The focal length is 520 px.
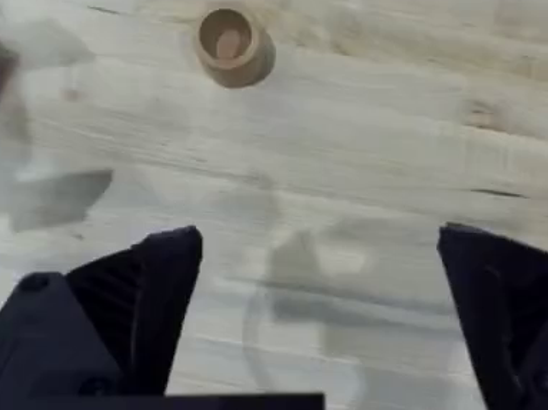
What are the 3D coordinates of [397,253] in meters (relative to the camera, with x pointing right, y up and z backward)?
(0.114, -0.045, -0.475)

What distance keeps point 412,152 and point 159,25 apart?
26.4 cm

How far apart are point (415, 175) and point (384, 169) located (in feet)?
0.10

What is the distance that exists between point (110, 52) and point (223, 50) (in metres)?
0.11

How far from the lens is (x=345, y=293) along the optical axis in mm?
474

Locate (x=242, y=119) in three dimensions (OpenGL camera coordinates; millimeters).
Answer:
(-28, 80, -488)

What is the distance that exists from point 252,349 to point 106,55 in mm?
302

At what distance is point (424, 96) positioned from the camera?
1.583 feet

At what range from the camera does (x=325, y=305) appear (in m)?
0.47

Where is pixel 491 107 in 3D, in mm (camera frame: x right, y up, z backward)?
(206, 92, -479)

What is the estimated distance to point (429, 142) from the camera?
1.573 feet

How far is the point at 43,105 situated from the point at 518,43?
1.468ft

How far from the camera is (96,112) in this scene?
49.4cm

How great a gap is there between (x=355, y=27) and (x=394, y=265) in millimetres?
226

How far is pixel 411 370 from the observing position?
1.536 feet

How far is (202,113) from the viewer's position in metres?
0.49

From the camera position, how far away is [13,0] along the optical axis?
50.2cm

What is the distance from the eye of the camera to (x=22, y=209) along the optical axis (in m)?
0.49
